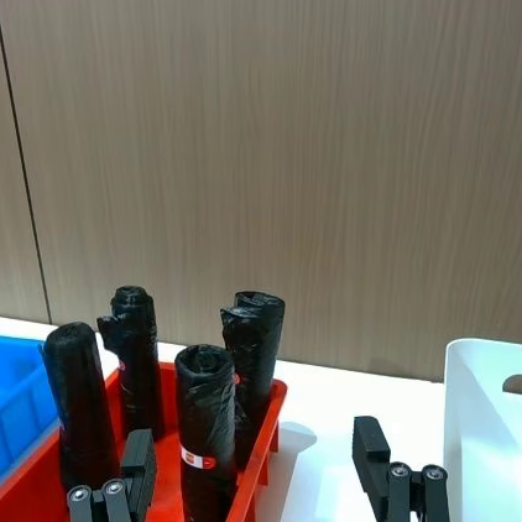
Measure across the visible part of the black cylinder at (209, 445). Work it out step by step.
True size ≈ 3.7 cm
Opposite edges: (181, 446), (233, 445)
Size in pixels = √((233 − 181)² + (446 − 445)²) = 52 px
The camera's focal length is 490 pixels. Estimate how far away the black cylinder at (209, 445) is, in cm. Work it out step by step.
Distance = focal length × true size ÷ size in pixels = 490 × 3.7 ÷ 52 = 34.9 cm
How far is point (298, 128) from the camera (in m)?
0.549
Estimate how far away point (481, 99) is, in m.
0.484
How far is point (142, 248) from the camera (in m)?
0.667
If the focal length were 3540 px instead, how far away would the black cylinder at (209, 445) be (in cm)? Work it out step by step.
Distance = focal length × true size ÷ size in pixels = 3540 × 3.7 ÷ 52 = 251.9 cm
